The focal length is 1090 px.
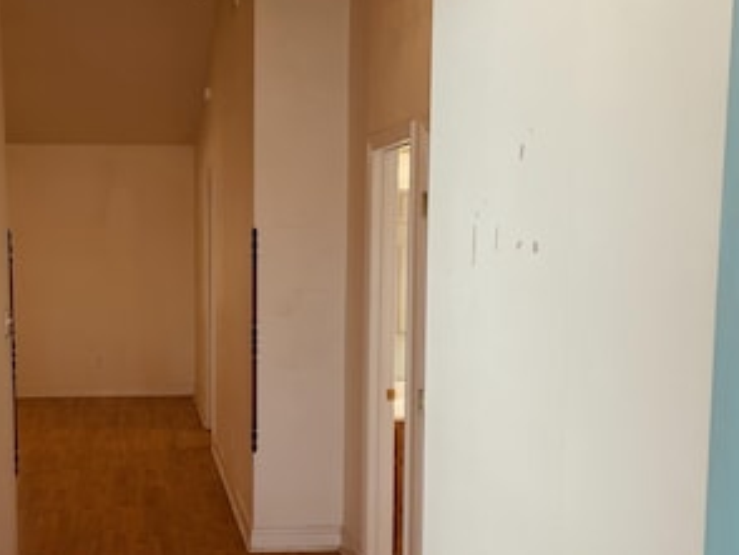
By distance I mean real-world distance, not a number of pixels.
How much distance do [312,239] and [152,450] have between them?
3.51 meters

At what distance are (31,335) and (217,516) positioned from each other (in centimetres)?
523

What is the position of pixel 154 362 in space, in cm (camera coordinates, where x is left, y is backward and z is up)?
(227, -1137, -90)

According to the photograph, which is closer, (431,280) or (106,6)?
(431,280)

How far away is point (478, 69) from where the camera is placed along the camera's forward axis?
6.41ft

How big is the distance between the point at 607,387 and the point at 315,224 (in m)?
4.35

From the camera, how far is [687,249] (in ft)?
3.94

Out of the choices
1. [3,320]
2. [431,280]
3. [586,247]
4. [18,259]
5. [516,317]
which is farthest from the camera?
[18,259]

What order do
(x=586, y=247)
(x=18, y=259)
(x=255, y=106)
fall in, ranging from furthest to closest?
(x=18, y=259)
(x=255, y=106)
(x=586, y=247)

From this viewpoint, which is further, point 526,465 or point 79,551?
point 79,551

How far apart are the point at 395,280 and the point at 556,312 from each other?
3.77 meters

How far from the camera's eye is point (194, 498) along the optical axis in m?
6.99

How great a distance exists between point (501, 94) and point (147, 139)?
9.55m

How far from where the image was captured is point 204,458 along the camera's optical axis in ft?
27.1

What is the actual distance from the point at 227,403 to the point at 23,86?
13.3ft

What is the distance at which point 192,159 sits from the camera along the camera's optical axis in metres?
11.2

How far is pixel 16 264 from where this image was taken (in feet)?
35.9

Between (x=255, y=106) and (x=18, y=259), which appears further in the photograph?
(x=18, y=259)

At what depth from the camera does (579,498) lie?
1.48 m

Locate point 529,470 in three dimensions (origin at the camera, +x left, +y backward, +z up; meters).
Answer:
(-0.24, -1.67, -0.29)

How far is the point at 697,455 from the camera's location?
3.85 feet

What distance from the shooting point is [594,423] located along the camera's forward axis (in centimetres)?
144

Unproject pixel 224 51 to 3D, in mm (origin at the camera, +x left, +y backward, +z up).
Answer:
(964, -7337, 1483)
